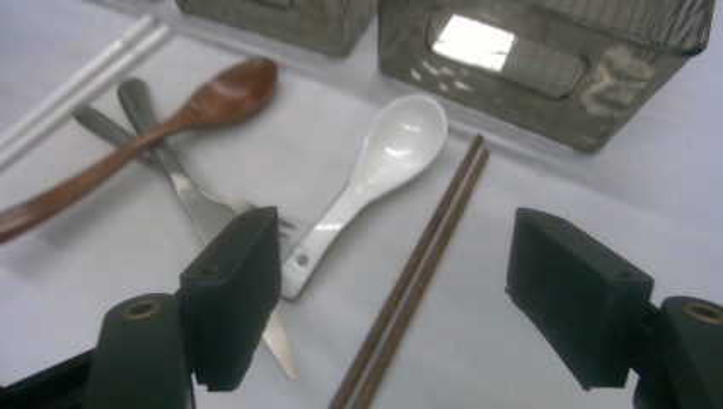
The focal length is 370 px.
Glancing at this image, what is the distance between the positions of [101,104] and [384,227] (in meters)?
0.21

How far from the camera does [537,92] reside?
0.20m

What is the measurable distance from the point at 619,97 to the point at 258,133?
20.0 centimetres

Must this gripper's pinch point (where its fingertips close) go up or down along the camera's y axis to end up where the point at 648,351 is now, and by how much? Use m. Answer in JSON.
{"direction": "down", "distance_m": 0.019}

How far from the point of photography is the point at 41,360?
178 mm

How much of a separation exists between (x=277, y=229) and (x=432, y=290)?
11.4cm

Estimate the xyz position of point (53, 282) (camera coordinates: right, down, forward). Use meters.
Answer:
(-0.164, 0.041, 0.196)

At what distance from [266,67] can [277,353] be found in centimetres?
17.7

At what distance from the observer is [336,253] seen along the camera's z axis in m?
0.20

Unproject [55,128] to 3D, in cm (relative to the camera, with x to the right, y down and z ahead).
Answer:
(-20.3, -5.0, 24.4)

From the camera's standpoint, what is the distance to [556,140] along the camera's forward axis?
0.22 meters

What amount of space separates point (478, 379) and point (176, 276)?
15.8cm

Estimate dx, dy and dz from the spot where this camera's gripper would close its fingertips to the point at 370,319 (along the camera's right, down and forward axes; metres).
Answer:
(-0.004, 0.050, 0.069)

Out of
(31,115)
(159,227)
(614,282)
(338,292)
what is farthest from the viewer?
(31,115)

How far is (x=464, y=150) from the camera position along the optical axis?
0.23 metres

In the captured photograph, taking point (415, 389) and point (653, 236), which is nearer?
point (415, 389)

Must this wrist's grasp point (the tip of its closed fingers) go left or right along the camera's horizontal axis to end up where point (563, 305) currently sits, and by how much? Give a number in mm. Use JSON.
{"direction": "right", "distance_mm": 34}

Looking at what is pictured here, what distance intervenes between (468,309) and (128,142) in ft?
0.68

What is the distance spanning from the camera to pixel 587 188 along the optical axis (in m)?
0.21

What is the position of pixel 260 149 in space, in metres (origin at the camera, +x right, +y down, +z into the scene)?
(-0.063, -0.034, 0.230)

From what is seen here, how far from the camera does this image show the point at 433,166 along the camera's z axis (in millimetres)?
220

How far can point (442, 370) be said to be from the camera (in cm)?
17.0

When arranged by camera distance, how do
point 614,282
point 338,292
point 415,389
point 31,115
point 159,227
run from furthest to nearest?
point 31,115
point 159,227
point 338,292
point 415,389
point 614,282

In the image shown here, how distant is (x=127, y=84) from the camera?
25.1cm

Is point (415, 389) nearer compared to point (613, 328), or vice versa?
point (613, 328)

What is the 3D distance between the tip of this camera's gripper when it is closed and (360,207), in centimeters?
9.2

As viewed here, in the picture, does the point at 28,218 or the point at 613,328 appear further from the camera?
the point at 28,218
